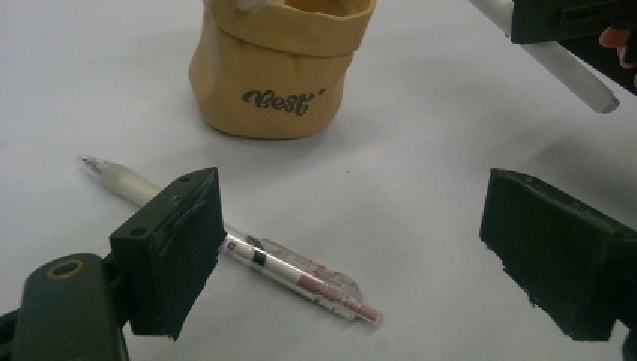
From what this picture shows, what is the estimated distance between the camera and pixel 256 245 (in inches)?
5.43

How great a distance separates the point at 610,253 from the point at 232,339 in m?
0.117

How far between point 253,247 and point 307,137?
82mm

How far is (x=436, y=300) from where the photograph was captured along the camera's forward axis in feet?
0.505

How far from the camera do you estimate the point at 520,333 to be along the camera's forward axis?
0.155m

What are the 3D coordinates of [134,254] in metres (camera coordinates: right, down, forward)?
(-0.036, 0.014, 0.063)

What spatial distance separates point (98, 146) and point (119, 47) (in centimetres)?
8.1

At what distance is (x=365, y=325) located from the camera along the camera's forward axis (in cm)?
13.9

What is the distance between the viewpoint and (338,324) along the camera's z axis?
0.137 meters

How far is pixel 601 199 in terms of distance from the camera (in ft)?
0.767

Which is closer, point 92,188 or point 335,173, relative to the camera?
point 92,188

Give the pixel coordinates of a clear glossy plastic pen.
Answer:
[301, 277]

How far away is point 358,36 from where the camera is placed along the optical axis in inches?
5.79

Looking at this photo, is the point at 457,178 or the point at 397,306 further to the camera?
the point at 457,178

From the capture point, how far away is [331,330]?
0.441 feet

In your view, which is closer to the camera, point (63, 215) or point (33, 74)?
point (63, 215)

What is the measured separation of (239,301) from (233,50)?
10.5cm

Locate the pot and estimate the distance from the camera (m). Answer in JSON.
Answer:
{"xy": [281, 71], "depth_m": 0.145}

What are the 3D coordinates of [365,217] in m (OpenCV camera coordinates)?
(0.025, 0.019, 0.172)
